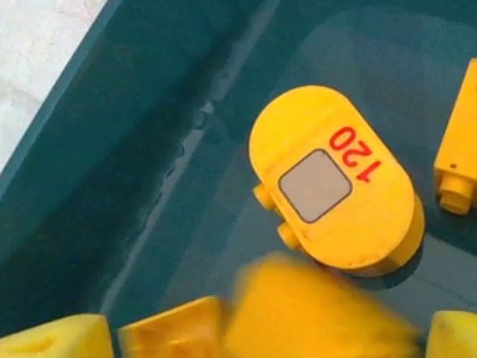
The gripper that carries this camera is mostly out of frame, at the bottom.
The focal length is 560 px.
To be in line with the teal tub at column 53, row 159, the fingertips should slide 6.8cm to the left.
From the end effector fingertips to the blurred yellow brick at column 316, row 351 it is 6.6cm.
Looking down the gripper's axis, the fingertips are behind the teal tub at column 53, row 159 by 9.0cm.
